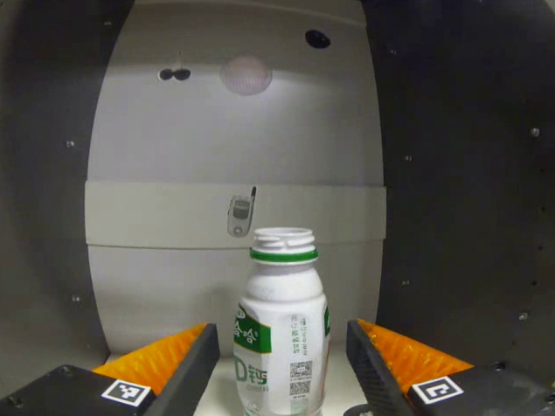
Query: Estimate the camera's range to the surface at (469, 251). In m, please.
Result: 0.210 meters
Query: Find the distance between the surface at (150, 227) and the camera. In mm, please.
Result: 266 millimeters
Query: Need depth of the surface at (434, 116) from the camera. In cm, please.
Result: 24.4 centimeters
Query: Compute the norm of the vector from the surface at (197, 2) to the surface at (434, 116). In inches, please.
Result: 13.4 inches
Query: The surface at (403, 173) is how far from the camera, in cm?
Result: 30.6 centimeters
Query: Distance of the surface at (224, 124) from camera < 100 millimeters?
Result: No
